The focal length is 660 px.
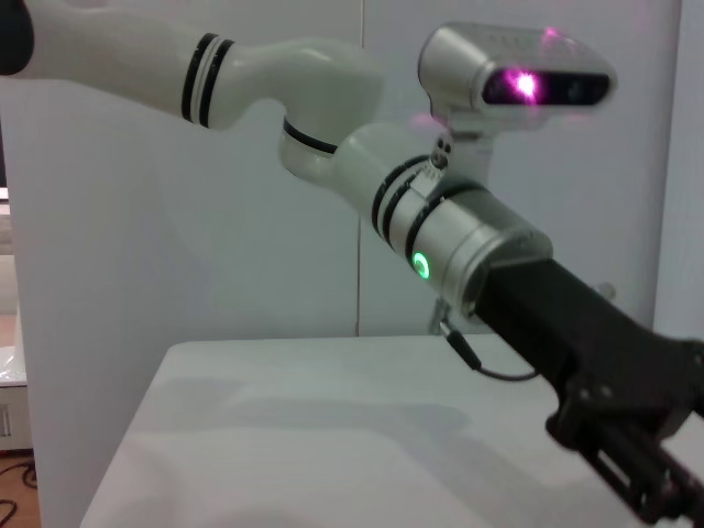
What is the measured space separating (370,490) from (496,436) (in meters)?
0.140

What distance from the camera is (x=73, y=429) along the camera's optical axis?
0.788 metres

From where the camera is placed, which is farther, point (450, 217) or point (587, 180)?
point (587, 180)

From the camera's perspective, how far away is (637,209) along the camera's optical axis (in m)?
0.817

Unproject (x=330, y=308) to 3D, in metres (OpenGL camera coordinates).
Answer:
(-0.035, -0.052, -0.796)

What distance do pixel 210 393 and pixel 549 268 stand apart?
37.1cm

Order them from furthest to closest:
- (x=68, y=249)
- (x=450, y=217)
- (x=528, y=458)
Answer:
(x=68, y=249)
(x=528, y=458)
(x=450, y=217)

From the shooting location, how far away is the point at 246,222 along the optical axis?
0.759m

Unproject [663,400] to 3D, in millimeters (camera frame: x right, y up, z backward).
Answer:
(128, -57, -282)

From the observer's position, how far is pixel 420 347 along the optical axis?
0.771 m

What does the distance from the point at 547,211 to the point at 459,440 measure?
372mm

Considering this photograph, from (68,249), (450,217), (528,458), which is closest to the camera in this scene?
(450,217)

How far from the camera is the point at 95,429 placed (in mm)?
791

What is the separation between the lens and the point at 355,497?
1.434ft

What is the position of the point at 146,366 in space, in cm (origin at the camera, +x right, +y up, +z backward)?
(-24.8, -11.8, -78.2)

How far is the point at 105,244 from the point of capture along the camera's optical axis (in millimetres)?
744

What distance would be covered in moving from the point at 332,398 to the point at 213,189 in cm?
28.4

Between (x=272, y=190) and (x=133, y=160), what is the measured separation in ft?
0.497

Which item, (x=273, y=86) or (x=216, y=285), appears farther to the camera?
(x=216, y=285)

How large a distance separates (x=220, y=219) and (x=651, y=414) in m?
0.562

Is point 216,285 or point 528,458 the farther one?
point 216,285

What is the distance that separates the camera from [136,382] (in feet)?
2.574

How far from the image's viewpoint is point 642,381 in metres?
0.288
